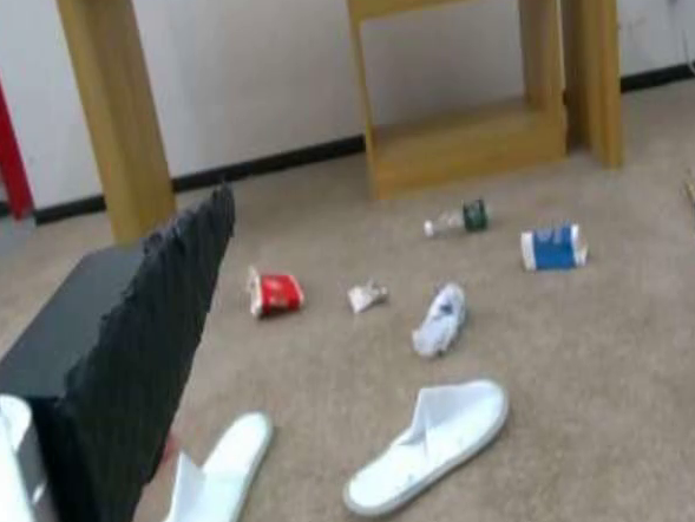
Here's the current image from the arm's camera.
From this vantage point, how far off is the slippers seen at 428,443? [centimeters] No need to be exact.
About 77 cm.

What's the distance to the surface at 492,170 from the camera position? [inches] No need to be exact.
Approximately 63 in.

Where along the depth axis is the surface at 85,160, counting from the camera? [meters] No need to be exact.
The surface at 85,160 sits about 2.12 m away.

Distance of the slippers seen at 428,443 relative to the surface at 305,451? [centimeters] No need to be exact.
It's about 20 cm.

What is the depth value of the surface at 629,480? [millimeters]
Somewhere near 667 mm.

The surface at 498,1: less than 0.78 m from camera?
no

